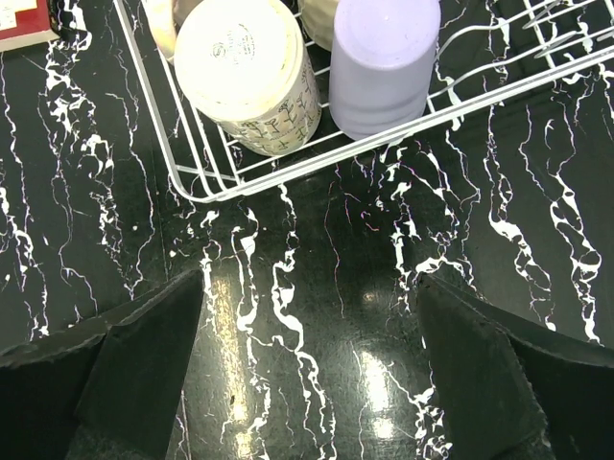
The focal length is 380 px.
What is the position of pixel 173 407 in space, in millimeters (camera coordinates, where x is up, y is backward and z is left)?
(-56, -120, 44)

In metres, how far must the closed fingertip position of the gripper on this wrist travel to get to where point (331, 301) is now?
0.220

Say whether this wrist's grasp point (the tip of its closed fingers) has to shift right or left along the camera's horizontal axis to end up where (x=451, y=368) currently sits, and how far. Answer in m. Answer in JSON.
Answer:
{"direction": "right", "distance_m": 0.044}

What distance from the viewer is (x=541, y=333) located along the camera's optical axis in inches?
3.38

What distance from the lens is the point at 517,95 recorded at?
13.68 inches

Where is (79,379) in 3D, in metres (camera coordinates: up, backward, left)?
(-0.028, -0.072, 0.045)

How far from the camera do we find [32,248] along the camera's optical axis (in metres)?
0.397

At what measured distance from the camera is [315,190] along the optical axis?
1.202ft

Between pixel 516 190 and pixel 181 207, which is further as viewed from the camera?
pixel 181 207

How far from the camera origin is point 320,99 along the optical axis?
367 millimetres

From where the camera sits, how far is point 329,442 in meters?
0.361

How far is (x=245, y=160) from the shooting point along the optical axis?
374mm

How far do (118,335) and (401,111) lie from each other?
247 mm

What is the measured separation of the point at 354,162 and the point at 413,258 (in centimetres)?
10.7

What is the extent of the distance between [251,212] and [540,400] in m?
0.324

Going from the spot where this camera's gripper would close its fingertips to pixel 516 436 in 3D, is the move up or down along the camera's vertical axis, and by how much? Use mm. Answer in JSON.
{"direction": "down", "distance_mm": 23}

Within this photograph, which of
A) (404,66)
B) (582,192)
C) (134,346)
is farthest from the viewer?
(582,192)

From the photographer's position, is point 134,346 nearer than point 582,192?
Yes

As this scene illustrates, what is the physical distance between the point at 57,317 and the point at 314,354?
0.901 ft

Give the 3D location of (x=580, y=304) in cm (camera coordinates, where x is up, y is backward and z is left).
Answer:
(-6.4, -33.9, -24.6)

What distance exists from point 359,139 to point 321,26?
9.6 centimetres

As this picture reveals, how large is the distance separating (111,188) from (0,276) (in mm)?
159

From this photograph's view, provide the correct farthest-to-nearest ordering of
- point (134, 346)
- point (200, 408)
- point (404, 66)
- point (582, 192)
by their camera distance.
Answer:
point (200, 408) > point (582, 192) > point (404, 66) > point (134, 346)

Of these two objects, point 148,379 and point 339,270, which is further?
point 339,270

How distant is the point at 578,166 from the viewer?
1.118ft

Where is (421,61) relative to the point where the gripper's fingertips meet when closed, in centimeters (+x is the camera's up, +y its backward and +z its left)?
(12.1, -7.1, -6.7)

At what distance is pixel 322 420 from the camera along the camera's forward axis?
1.188 ft
